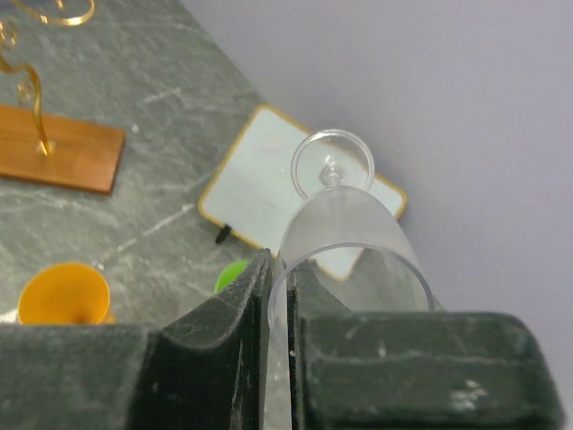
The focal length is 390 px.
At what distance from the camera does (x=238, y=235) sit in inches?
25.41

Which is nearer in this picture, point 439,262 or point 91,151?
point 91,151

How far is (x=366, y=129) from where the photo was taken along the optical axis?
66.6 centimetres

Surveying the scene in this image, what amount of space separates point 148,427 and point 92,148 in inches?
27.01

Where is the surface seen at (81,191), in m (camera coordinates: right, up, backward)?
(-0.325, 0.037, -0.617)

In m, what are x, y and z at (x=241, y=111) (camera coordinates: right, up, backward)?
(-0.092, 0.213, -0.792)

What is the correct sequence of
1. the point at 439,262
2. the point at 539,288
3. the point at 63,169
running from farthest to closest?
the point at 439,262 → the point at 63,169 → the point at 539,288

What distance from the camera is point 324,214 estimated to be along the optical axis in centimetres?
17.6

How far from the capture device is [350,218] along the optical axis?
166 mm

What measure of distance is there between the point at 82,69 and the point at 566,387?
1.01 meters

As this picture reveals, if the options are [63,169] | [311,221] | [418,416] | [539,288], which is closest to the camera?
[418,416]

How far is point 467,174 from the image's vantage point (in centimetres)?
56.3

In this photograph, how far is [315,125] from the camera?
2.479 ft

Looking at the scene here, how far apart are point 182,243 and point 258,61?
40.4cm

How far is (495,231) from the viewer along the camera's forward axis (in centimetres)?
57.4

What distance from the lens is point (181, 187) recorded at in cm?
67.8

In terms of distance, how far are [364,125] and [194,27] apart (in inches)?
18.25

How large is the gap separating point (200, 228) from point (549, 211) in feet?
1.71

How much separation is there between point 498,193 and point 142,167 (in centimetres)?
56.8

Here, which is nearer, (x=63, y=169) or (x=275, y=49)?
(x=63, y=169)

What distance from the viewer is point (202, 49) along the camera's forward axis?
828mm

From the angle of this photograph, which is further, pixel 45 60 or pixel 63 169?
pixel 45 60

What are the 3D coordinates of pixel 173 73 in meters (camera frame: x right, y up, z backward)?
(-0.226, 0.284, -0.776)
